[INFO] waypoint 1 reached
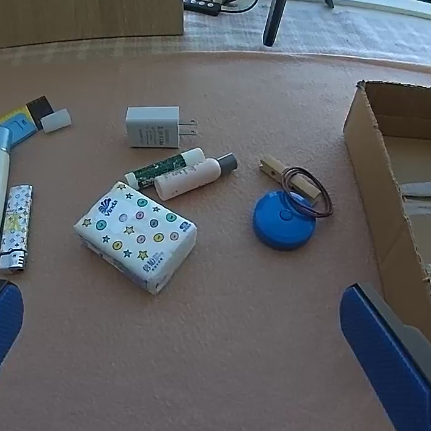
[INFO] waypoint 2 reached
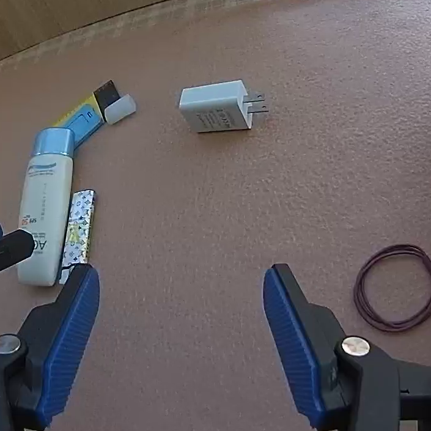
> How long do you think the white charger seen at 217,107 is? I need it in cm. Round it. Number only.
6
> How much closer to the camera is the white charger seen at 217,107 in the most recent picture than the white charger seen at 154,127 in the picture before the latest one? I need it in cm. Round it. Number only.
6
